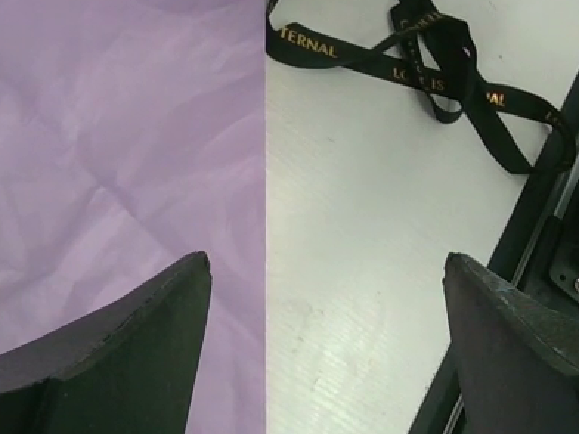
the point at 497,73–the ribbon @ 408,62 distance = 9.9 cm
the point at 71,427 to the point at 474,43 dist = 52.9 cm
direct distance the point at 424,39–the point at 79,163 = 30.9 cm
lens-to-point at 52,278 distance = 36.1 cm
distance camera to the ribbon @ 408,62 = 49.2 cm
